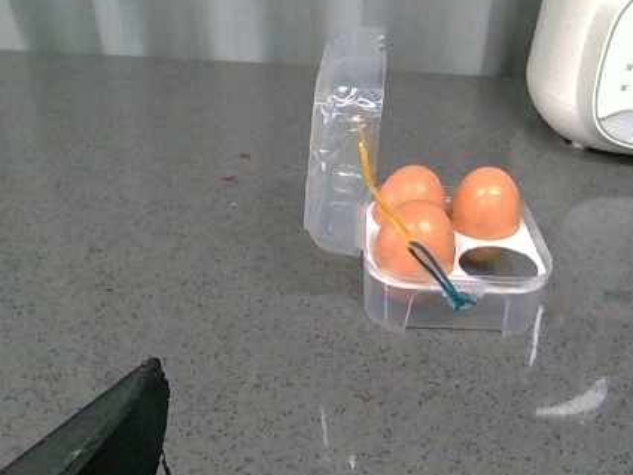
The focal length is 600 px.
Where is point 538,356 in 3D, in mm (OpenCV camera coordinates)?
(116, 62, 301)

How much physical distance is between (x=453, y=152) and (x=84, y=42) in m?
0.520

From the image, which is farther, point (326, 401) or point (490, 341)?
point (490, 341)

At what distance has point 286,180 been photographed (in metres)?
0.474

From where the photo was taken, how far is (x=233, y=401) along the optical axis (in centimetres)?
27.4

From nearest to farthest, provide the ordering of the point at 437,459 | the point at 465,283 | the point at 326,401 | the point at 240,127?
the point at 437,459 → the point at 326,401 → the point at 465,283 → the point at 240,127

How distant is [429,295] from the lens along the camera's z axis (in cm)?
30.3

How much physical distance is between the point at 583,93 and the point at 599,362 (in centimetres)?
28.1

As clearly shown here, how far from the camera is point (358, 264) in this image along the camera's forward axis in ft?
1.219

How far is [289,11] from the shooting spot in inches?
29.13

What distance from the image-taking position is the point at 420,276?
11.83 inches

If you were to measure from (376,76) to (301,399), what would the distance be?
151mm

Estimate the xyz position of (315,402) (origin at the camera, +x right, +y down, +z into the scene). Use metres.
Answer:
(0.000, 0.076, 0.273)

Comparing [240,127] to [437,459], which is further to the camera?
[240,127]

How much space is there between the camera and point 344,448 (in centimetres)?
25.1

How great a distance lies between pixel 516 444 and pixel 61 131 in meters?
0.477

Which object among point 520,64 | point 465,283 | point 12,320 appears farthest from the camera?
point 520,64

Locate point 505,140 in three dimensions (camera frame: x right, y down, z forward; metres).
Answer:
(0.181, -0.092, 0.559)

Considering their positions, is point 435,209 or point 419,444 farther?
point 435,209

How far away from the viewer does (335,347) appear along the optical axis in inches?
12.04

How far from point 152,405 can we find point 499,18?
732mm

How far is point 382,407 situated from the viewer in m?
0.271

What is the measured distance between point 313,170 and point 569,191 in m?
0.267
